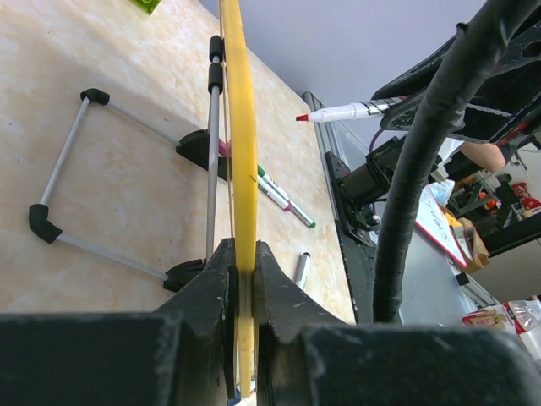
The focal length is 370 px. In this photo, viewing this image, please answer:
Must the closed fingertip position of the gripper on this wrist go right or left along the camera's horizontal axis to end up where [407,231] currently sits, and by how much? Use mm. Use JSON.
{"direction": "right", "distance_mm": 46}

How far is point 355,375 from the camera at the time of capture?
34mm

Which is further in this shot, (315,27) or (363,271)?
(315,27)

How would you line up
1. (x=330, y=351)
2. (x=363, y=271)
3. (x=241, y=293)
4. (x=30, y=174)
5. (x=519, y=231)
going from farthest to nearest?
1. (x=519, y=231)
2. (x=363, y=271)
3. (x=30, y=174)
4. (x=241, y=293)
5. (x=330, y=351)

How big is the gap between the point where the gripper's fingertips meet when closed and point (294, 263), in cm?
27.7

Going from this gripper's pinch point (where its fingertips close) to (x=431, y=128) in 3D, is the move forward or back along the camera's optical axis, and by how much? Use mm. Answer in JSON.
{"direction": "back", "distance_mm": 63}

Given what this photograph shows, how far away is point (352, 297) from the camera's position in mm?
482

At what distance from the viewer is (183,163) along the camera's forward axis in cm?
36.0

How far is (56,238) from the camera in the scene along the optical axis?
218 millimetres

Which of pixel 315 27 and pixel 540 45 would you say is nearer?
pixel 540 45

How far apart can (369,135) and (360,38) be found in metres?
0.264

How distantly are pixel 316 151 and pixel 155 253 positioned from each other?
0.455m

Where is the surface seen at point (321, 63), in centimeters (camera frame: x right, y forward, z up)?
(10.9, 79.9, 30.3)

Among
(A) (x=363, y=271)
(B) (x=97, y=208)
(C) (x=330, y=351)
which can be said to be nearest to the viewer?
(C) (x=330, y=351)

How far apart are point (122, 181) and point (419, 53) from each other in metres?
0.742

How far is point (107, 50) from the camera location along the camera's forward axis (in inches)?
14.34

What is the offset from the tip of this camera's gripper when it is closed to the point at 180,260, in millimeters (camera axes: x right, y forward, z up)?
(-62, 142, -27)

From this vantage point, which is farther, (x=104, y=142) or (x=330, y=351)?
(x=104, y=142)

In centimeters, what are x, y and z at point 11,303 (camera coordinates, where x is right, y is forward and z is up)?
(-13.9, 18.4, -5.4)

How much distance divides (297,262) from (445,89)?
356mm

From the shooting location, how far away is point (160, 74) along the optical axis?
1.365 ft

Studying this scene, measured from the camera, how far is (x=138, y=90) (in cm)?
36.7

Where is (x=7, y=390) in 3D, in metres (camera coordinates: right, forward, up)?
(-0.022, 0.029, -0.016)

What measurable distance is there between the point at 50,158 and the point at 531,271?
3.300 meters

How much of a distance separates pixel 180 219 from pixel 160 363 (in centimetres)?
29.1

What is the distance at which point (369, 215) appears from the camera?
2.082 ft

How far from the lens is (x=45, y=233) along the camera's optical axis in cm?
21.3
